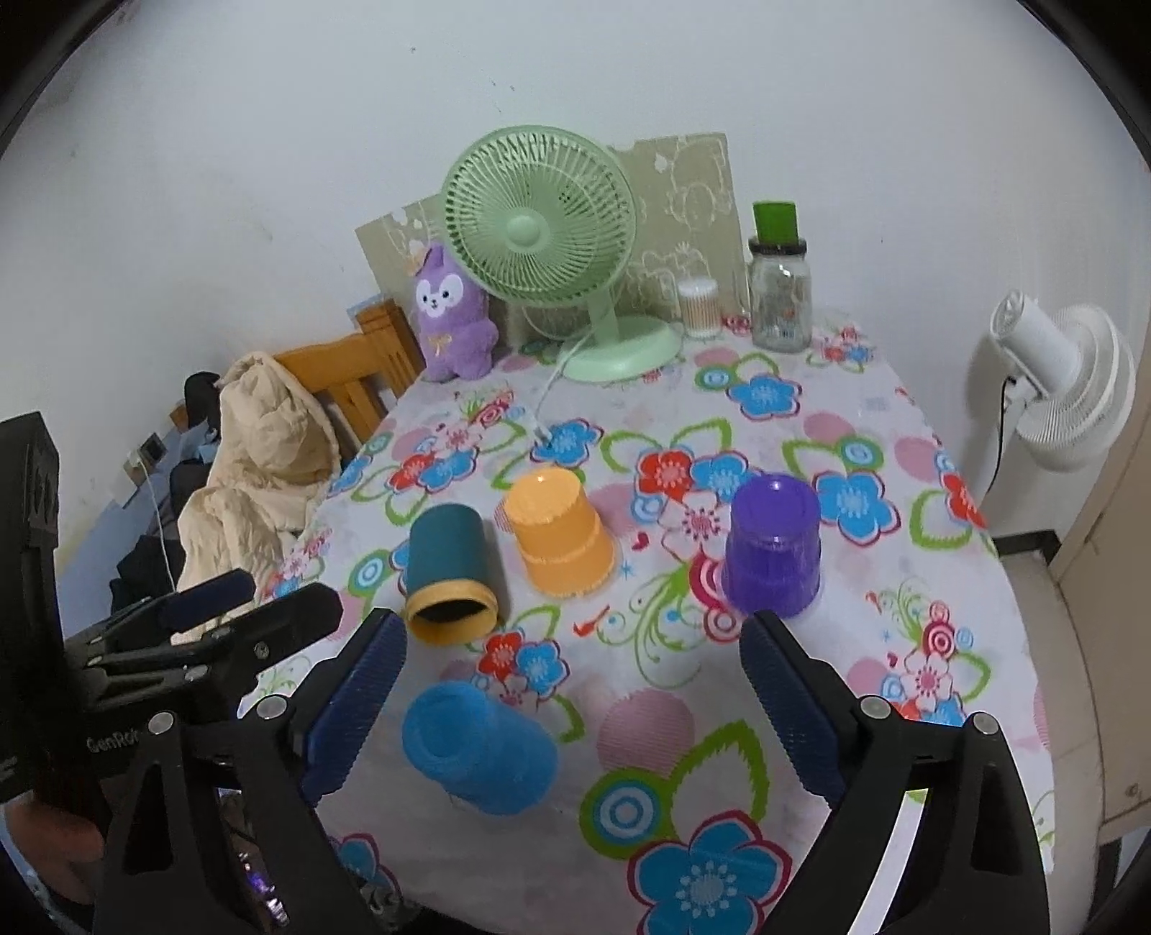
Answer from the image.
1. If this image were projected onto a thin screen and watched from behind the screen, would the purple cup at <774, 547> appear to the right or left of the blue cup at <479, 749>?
left
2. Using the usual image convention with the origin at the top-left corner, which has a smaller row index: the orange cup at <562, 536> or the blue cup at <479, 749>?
the orange cup
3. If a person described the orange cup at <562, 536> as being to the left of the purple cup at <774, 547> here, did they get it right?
yes
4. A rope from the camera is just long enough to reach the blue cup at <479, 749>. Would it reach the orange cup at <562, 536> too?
no
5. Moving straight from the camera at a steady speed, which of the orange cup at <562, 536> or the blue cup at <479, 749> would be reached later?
the orange cup
